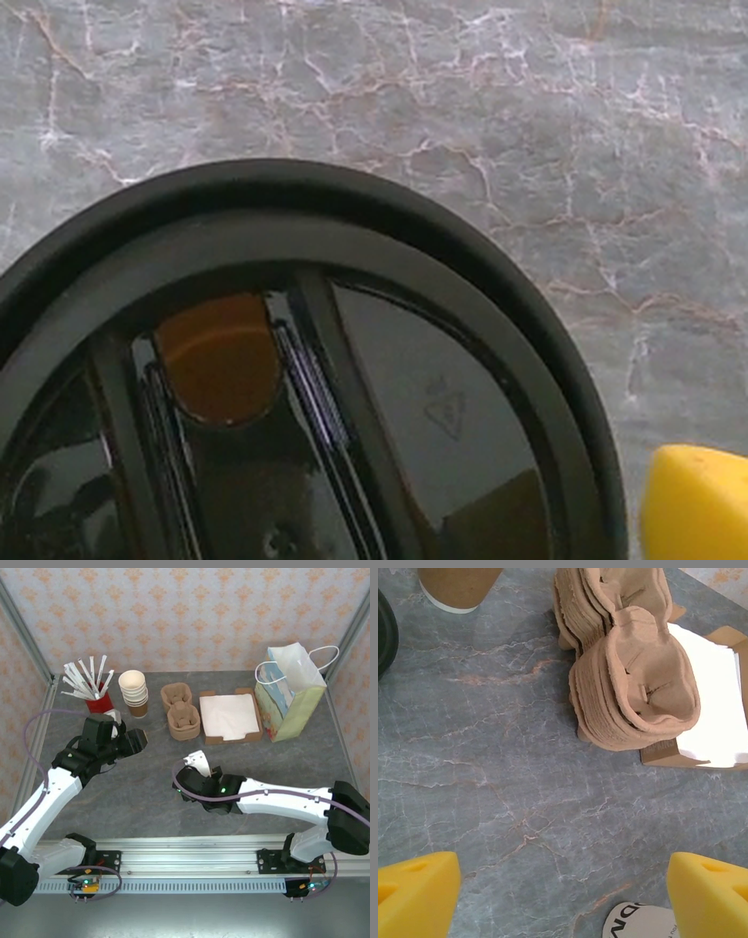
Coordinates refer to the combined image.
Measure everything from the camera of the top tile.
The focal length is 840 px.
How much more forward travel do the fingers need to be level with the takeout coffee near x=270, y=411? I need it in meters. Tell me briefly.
0.016 m in the pointing direction.
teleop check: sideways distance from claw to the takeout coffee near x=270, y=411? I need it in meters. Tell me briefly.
0.004 m left, roughly.
